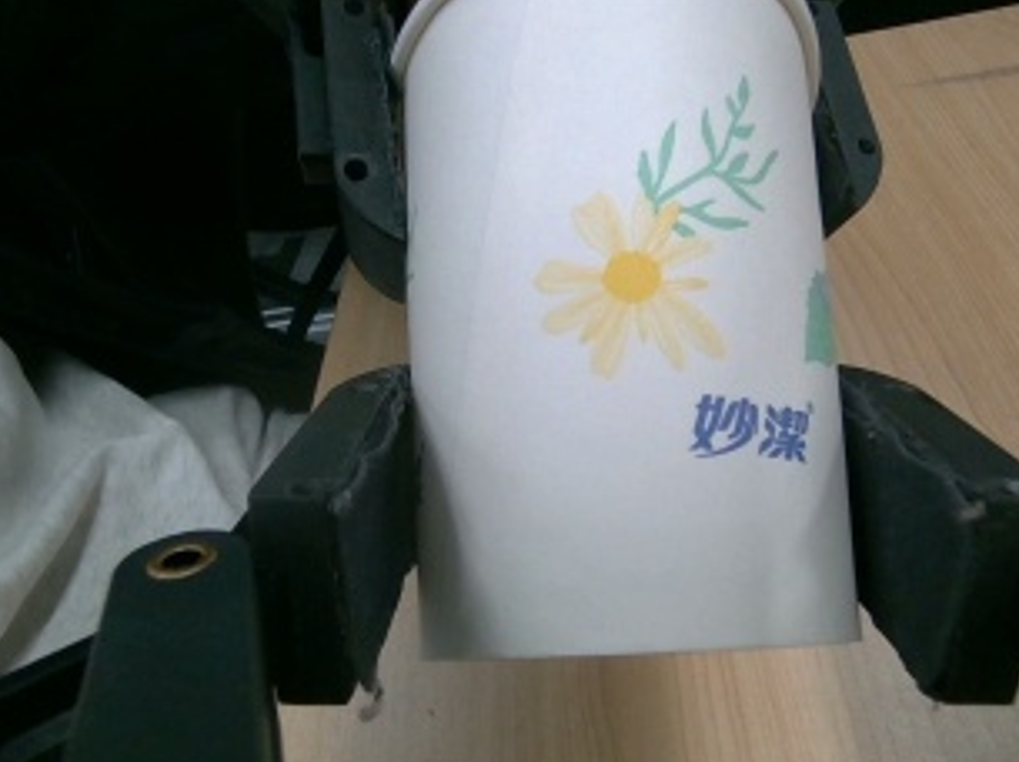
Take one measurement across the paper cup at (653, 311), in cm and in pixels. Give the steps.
Real size ≈ 4.9 cm
Edges: (411, 323), (825, 303)
Apparent size = √((825 − 411)² + (323 − 303)²) = 414 px
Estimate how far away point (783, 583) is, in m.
0.075
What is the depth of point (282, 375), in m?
0.340
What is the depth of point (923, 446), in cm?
7.4
